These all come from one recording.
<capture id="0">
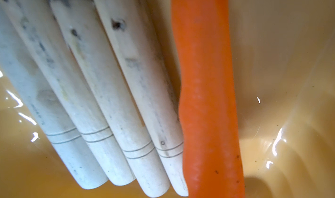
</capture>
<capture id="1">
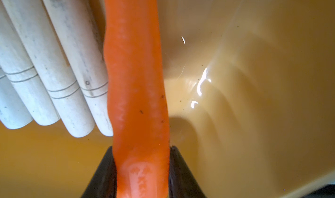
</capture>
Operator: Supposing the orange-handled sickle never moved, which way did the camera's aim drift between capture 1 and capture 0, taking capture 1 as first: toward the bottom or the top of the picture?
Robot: the top
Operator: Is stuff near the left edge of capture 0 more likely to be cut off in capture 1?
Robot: yes
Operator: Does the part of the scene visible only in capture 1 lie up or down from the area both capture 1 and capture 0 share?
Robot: down
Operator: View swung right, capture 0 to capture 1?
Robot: yes
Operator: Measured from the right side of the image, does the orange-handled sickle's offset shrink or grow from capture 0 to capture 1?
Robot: grow
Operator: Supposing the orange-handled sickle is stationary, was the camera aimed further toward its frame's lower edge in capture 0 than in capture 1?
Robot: no
